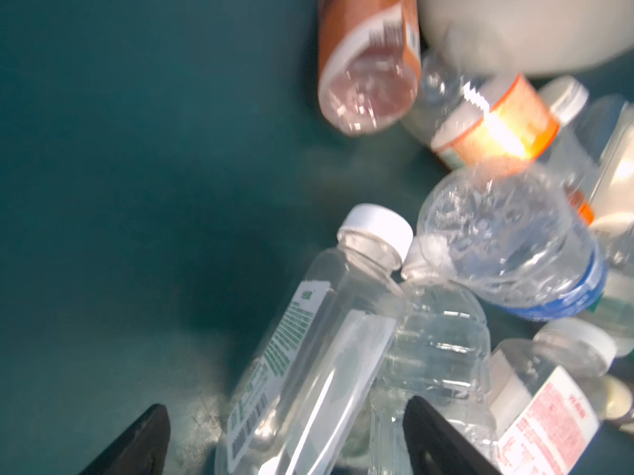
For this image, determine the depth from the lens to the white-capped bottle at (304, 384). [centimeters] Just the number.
12.3

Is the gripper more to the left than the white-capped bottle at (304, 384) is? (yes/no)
Yes.

